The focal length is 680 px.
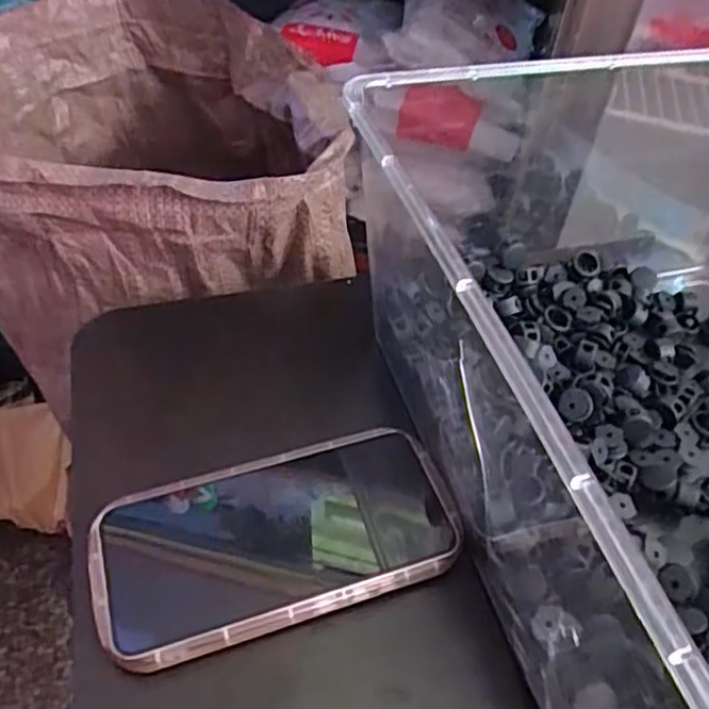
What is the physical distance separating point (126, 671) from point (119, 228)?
29.0 centimetres

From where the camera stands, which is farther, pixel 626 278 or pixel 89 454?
pixel 626 278

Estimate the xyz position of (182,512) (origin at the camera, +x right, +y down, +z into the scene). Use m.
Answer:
(-0.080, 0.074, 0.319)

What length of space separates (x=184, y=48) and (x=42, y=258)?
301 mm

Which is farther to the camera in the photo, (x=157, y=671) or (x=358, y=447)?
(x=358, y=447)

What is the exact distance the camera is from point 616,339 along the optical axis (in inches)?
15.94

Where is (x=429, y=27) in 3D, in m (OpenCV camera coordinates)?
(0.085, -0.372, 0.776)

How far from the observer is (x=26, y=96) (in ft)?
2.10

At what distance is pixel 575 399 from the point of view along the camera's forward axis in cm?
34.0

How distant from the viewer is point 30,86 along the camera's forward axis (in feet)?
2.20

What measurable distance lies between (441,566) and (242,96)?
0.50 meters

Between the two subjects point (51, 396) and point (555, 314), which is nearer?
point (555, 314)

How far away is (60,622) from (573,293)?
3.151 ft

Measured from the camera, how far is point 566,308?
40.9cm

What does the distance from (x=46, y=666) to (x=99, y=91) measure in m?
0.81

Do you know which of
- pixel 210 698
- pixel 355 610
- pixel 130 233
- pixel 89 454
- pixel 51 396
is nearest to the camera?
pixel 210 698

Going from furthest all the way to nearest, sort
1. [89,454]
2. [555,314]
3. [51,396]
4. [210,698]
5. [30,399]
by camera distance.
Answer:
[30,399] → [51,396] → [555,314] → [89,454] → [210,698]

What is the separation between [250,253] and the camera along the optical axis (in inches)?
18.50

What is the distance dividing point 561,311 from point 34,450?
2.786ft

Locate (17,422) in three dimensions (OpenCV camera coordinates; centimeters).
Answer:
(-49.0, 9.8, 99.1)

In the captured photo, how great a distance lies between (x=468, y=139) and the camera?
0.80m

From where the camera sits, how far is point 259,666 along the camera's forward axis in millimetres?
278

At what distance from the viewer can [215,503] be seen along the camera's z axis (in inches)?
12.73
